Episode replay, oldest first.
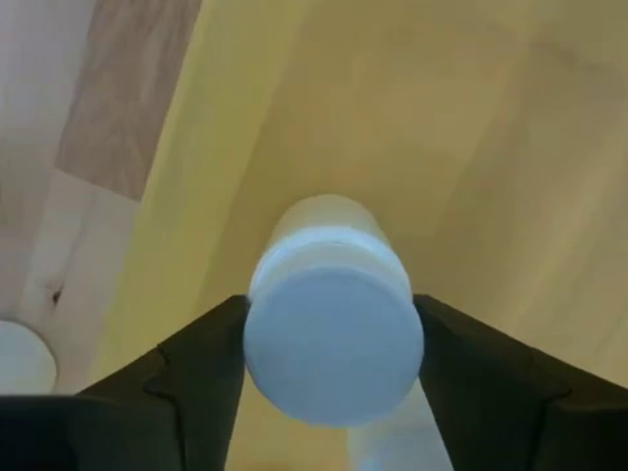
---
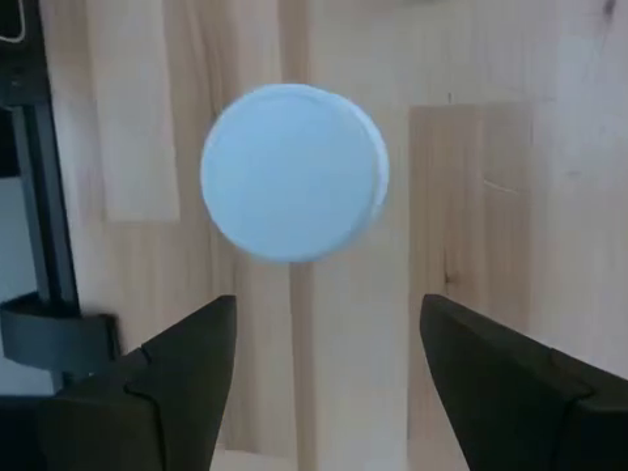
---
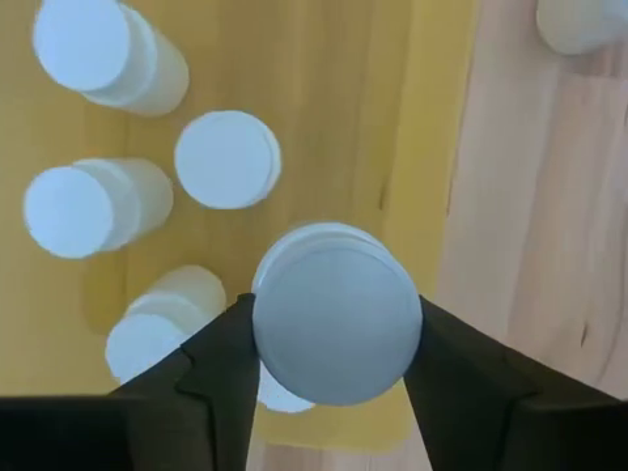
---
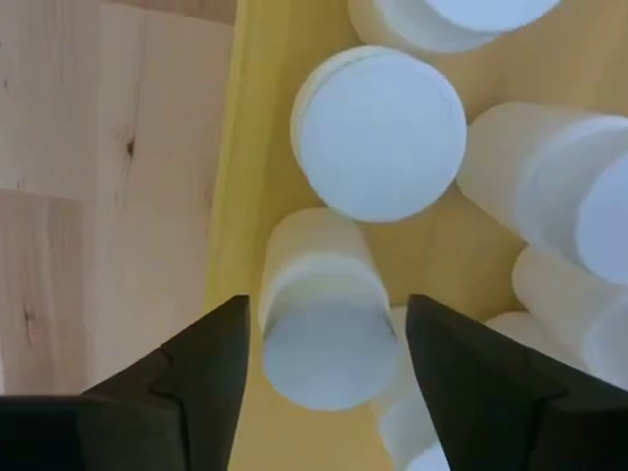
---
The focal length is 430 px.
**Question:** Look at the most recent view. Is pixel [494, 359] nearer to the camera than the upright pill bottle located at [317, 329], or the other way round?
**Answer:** pixel [494, 359]

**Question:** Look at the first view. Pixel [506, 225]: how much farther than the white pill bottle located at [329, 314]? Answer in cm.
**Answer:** 6.9 centimetres

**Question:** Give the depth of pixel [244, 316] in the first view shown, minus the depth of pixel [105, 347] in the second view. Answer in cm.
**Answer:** -8.5 centimetres

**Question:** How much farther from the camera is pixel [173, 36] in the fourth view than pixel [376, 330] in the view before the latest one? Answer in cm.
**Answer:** 5.6 centimetres

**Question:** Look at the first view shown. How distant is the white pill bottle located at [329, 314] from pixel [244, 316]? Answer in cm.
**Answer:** 2.1 centimetres

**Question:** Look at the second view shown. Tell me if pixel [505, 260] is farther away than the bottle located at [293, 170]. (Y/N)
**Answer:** Y

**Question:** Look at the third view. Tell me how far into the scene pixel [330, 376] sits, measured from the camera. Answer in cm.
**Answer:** 9.0 centimetres

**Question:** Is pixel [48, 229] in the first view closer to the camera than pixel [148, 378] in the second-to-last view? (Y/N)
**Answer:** N

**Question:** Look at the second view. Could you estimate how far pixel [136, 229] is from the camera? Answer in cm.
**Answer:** 17.0 centimetres

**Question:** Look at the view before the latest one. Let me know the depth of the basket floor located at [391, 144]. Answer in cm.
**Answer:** 22.6 centimetres

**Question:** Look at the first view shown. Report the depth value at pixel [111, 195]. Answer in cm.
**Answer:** 14.9 centimetres

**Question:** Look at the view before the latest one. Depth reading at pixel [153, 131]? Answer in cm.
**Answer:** 22.2 centimetres

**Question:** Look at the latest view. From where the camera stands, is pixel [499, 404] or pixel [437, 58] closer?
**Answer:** pixel [499, 404]

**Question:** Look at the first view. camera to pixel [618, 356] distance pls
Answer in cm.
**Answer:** 16.3 centimetres

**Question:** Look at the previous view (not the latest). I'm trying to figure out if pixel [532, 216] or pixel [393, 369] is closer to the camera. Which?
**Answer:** pixel [393, 369]

